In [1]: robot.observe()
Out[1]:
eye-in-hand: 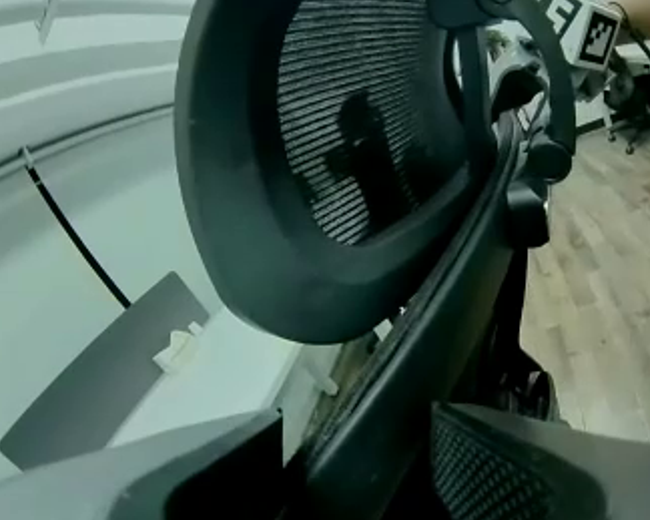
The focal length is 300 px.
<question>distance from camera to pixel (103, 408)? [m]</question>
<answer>0.81 meters</answer>
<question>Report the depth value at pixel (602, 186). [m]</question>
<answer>1.67 meters</answer>
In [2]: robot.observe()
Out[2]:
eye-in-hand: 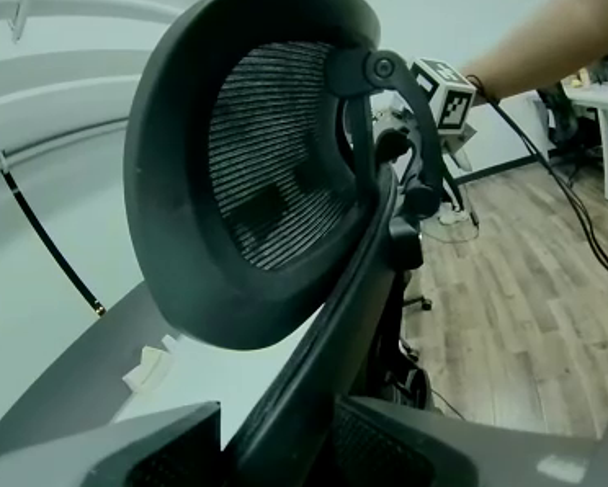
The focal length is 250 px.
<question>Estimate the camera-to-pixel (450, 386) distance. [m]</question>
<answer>0.94 meters</answer>
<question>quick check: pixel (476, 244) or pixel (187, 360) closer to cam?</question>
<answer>Pixel (187, 360)</answer>
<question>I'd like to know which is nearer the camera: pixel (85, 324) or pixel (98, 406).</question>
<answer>Pixel (98, 406)</answer>
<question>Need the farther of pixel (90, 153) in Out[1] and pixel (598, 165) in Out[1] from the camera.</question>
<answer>Pixel (598, 165) in Out[1]</answer>
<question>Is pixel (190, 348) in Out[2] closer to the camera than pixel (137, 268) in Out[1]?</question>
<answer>Yes</answer>
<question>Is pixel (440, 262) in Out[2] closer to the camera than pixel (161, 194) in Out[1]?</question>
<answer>No</answer>
